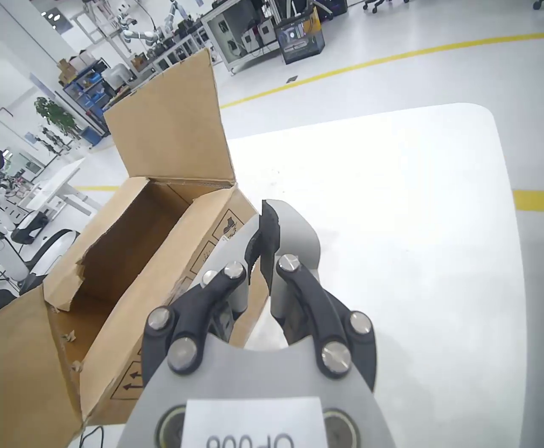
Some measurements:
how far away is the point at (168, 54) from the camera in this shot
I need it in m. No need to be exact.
Roughly 4.05 meters.
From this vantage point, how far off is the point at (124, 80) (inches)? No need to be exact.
About 171 inches from the camera.
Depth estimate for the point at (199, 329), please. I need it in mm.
That's 65 millimeters.
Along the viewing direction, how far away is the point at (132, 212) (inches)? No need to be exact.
Around 15 inches.
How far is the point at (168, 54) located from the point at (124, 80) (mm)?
roughly 1217 millimeters
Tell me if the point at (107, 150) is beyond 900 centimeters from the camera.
nope
